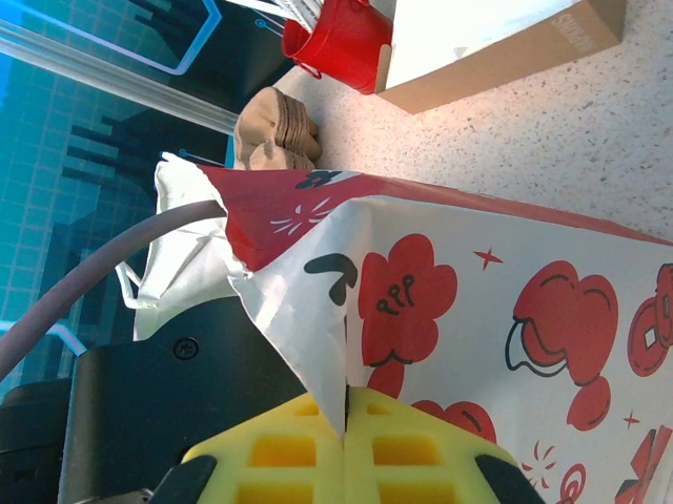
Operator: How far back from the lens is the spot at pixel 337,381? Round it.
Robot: 8 centimetres
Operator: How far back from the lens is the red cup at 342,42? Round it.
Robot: 45 centimetres
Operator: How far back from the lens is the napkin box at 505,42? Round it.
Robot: 31 centimetres
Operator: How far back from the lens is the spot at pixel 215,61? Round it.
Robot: 78 centimetres
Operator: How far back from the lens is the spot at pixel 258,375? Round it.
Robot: 11 centimetres
